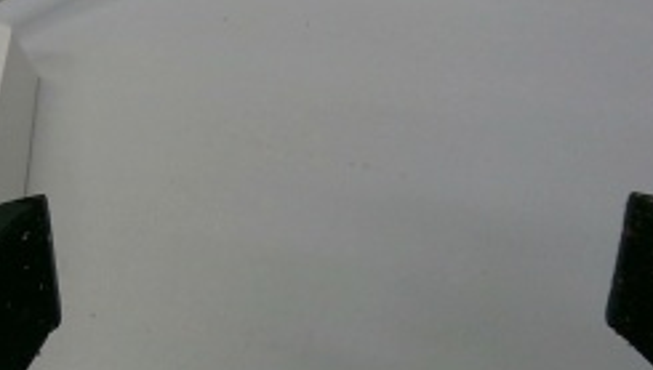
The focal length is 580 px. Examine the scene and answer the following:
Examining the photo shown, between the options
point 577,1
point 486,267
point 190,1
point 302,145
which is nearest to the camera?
point 486,267

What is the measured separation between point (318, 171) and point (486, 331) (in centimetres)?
8.6

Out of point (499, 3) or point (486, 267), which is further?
point (499, 3)

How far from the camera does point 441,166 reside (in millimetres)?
224

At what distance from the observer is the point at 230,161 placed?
235 millimetres

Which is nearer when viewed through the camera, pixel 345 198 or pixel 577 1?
pixel 345 198

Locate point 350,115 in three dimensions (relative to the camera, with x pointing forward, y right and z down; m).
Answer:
(0.248, 0.010, -0.030)

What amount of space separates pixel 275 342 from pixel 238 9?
0.684 ft

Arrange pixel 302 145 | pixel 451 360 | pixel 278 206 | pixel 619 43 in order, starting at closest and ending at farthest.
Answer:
pixel 451 360, pixel 278 206, pixel 302 145, pixel 619 43

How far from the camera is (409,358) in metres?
0.172

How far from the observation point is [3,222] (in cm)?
7.6

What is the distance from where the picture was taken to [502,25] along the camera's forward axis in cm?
28.6

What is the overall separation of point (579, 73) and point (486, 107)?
4.6 cm

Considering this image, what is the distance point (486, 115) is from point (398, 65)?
5.1cm

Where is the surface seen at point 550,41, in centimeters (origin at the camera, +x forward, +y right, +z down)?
(27.3, 10.3, -6.7)

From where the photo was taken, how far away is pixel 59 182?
235 millimetres

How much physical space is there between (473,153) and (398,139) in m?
0.029

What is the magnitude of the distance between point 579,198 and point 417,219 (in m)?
0.056

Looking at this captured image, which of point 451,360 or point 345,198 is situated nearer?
point 451,360

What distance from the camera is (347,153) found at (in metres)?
0.233

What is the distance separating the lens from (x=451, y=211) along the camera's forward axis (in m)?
0.209

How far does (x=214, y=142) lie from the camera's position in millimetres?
244

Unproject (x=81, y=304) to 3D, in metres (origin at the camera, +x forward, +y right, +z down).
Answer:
(0.192, -0.084, 0.041)
